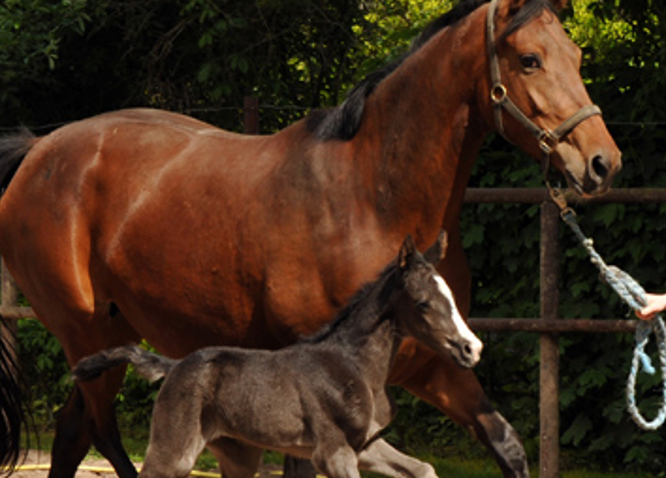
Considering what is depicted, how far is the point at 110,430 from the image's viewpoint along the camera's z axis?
10768 millimetres

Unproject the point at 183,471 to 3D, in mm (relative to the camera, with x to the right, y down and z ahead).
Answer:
(-474, 736, 8413)

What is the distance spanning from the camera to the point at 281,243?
9.11 metres

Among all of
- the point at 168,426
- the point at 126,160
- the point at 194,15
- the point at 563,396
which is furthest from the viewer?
the point at 194,15

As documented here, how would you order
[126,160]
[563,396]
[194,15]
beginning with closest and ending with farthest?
[126,160], [563,396], [194,15]

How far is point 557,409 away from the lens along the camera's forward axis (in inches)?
565

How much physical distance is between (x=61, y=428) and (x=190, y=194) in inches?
58.3

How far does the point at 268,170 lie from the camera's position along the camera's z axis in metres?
9.49

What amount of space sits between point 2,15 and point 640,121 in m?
6.45

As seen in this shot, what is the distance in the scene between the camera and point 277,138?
9.76 meters

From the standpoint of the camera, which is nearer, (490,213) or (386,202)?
(386,202)

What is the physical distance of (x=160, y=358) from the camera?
8.46m

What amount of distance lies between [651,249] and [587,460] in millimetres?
1675

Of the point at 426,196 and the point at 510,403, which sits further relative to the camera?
the point at 510,403

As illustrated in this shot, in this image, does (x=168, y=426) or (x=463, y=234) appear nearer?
(x=168, y=426)

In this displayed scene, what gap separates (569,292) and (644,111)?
1163mm

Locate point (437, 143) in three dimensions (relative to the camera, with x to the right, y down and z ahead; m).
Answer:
(0.35, -0.32, 8.87)

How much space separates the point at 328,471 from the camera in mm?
8216

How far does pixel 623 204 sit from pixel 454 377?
241 inches

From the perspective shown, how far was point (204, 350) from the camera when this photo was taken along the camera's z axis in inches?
334

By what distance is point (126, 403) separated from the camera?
63.8 ft

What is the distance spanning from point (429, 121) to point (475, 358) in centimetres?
116

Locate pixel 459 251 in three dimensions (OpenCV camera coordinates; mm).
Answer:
(451, 43, 9438)
